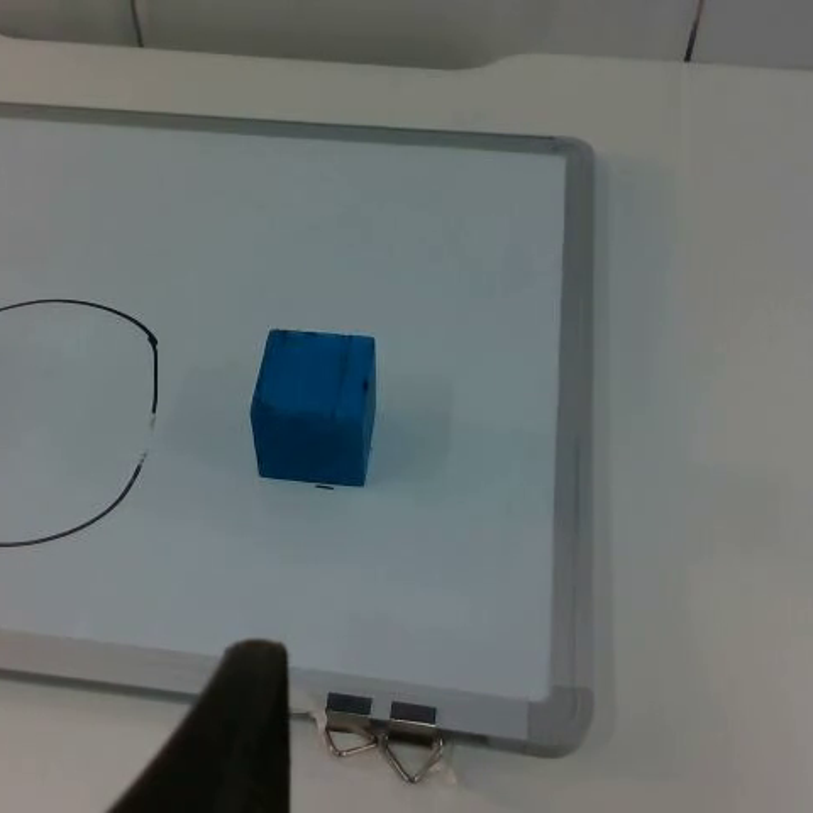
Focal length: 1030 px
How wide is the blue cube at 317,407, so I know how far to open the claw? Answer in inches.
Something like 2.1 inches.
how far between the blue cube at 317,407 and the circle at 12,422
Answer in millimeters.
About 165 millimeters, straight-line.
